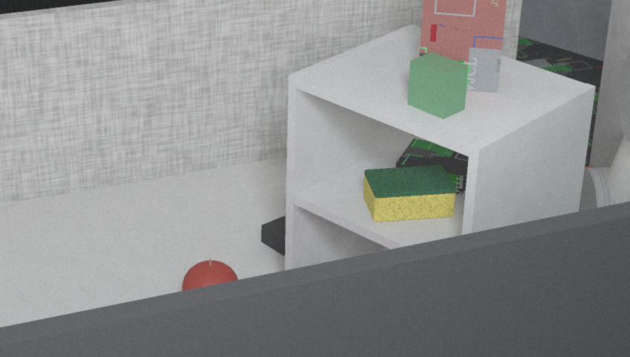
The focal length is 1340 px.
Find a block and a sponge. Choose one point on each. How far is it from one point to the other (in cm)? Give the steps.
Block: pixel (437, 85), depth ≈ 148.6 cm
Sponge: pixel (408, 193), depth ≈ 159.2 cm
Difference in the image plane ≈ 12.4 cm
Depth difference = 159.2 - 148.6 = 10.6 cm
Straight-line distance = √(difference in the image plane² + depth difference²) = √(12.4² + 10.6²) = 16.3 cm
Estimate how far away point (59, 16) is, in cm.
187.4
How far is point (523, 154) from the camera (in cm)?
150.9
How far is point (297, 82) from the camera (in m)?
1.587
